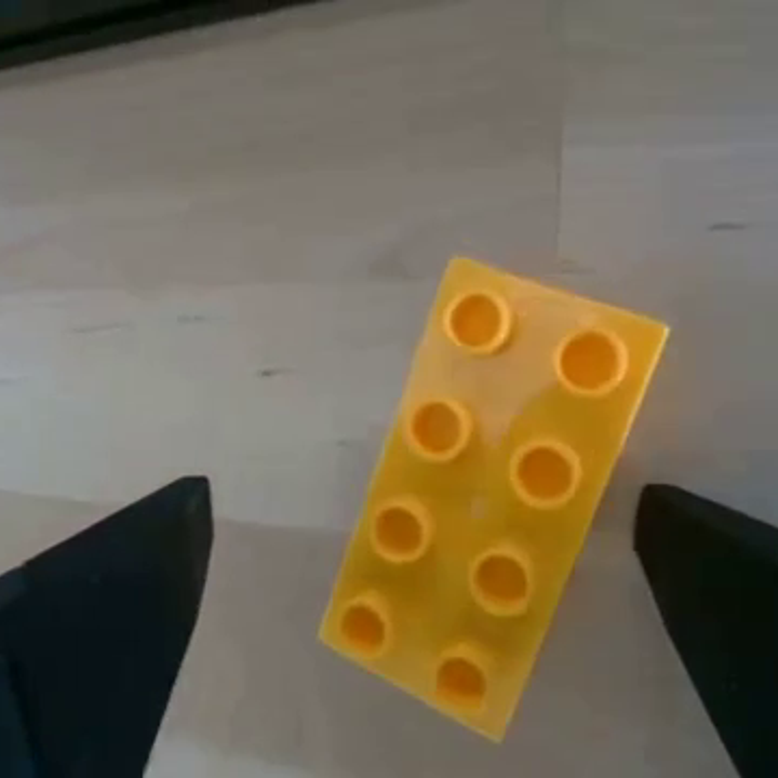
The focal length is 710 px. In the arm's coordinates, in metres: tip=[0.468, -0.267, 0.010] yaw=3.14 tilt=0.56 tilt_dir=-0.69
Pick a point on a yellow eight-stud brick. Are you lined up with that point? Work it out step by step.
Yellow eight-stud brick: pixel (508, 519)
Spot straight below the gripper: (428, 506)
Offset right in the picture ~ 0.015 m
Offset up in the picture ~ 0.000 m
Picture right, in the arm's axes = (cos(yaw), sin(yaw)) = (cos(3.14), sin(3.14)) = (-1.000, 0.002)
Picture up, in the arm's axes = (-sin(yaw), cos(yaw)) = (-0.002, -1.000)
Move = offset right * picture right + offset up * picture up = 0.015 * (-1.000, 0.002) + 0.000 * (-0.002, -1.000) = (-0.015, 0.000) m
New position = tip + move = (0.468, -0.267) + (-0.015, 0.000) = (0.453, -0.267) m
Length of the move = sqrt((-0.015)**2 + 0.000**2) = 0.015 m
Lined up (within 0.02 m)? 0.015 < 0.02, so yes
